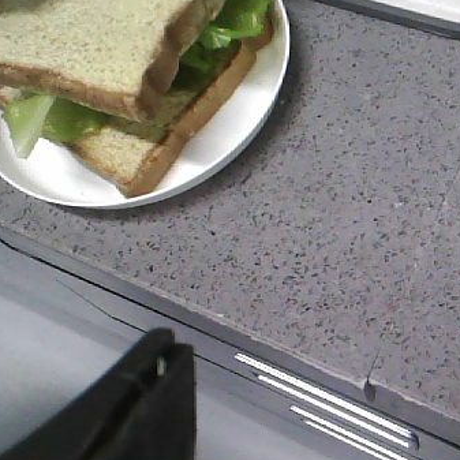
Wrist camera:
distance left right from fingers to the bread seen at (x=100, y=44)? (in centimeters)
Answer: left 10.8
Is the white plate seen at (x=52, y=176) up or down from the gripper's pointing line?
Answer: down
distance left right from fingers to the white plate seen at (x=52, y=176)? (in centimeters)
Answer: left 15.0
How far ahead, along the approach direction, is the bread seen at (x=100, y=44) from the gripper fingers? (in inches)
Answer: 8.8
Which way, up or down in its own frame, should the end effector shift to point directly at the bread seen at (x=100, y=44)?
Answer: up
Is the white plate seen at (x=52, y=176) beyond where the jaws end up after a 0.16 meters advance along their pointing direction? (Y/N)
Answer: Y
